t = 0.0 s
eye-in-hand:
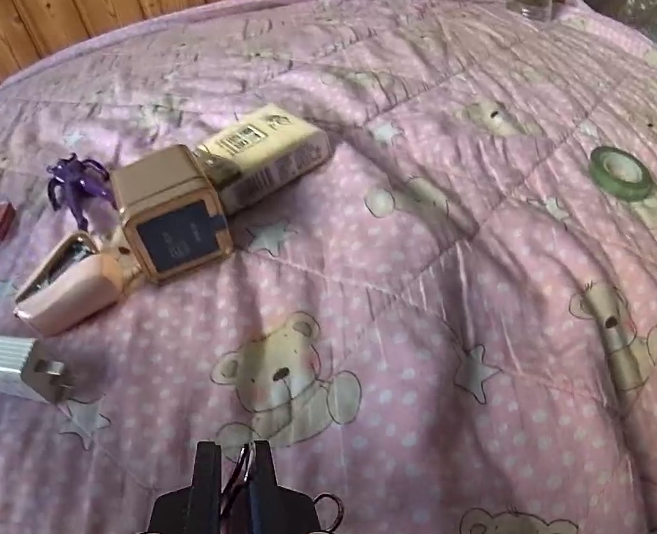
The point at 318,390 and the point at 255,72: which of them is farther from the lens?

Of the point at 318,390 and the point at 255,72, the one sitting further away is the point at 255,72.

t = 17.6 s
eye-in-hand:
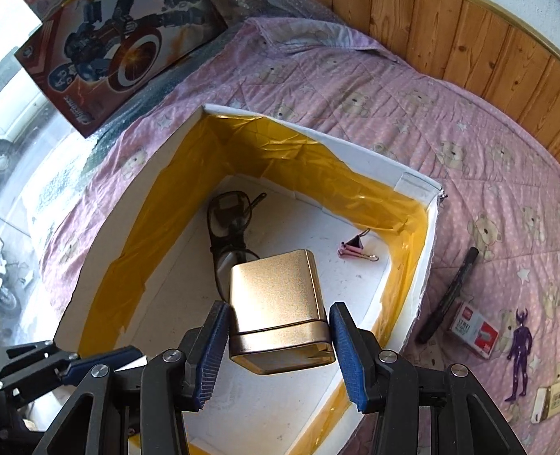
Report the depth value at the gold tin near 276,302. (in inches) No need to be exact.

As far as I can tell, the gold tin near 276,302 is 4 in from the camera.

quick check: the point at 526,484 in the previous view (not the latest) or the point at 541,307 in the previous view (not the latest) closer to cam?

In the depth comparison of the point at 526,484 in the previous view (not the latest) and the point at 541,307 in the previous view (not the latest), the closer one is the point at 526,484 in the previous view (not the latest).

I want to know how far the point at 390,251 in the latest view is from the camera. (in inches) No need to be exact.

The camera sees the point at 390,251 in the latest view at a depth of 10 in.

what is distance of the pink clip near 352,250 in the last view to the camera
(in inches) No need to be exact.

The depth of the pink clip near 352,250 in the last view is 10 in.

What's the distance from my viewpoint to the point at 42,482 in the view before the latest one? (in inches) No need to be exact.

The camera depth at the point at 42,482 in the view before the latest one is 6 in.

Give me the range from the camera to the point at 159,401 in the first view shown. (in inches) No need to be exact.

The camera depth at the point at 159,401 in the first view shown is 7 in.

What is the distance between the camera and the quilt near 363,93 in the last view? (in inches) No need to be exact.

The z-distance from the camera to the quilt near 363,93 in the last view is 15 in.

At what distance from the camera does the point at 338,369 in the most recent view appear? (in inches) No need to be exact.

The distance from the camera to the point at 338,369 in the most recent view is 9 in.

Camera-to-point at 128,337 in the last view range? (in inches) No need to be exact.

The point at 128,337 in the last view appears at a camera distance of 9 in.

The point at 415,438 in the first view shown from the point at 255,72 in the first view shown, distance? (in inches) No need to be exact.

The distance from the point at 415,438 in the first view shown to the point at 255,72 in the first view shown is 14 in.

